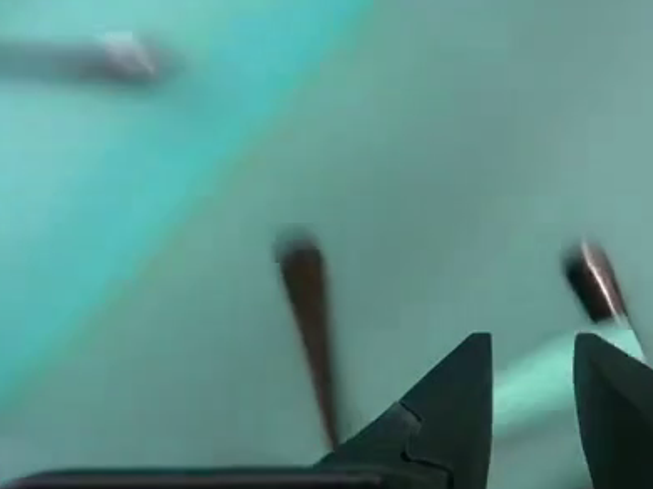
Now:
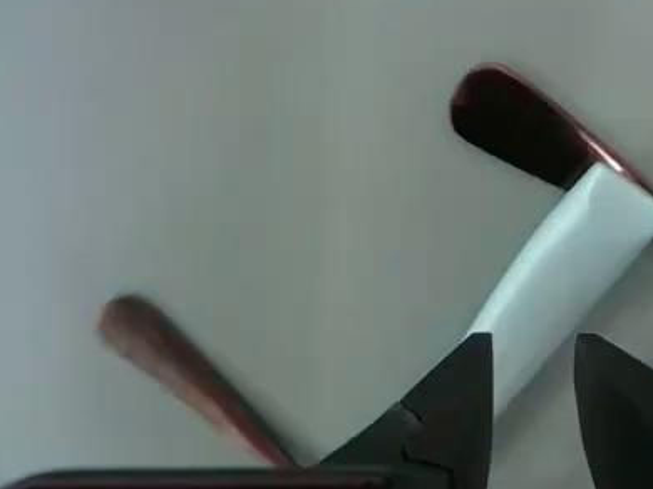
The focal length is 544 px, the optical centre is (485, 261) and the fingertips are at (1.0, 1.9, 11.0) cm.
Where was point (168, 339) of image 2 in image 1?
[307, 296]
